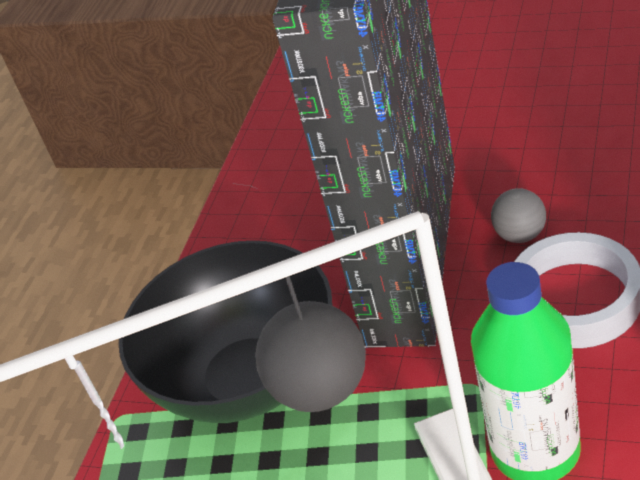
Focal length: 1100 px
The estimated depth of the bowl at <213, 333> from the camera is 0.86 m.
The ball at <518, 215> is at a depth of 0.84 m.
In the real scene, the bowl at <213, 333> and pixel <84, 187> are separated by 1.44 m, point to point.
Between pixel <84, 187> and pixel <243, 360>, the greater distance from the camera belongs to pixel <84, 187>.
The picture puts the box at <375, 147> at a depth of 0.69 m.
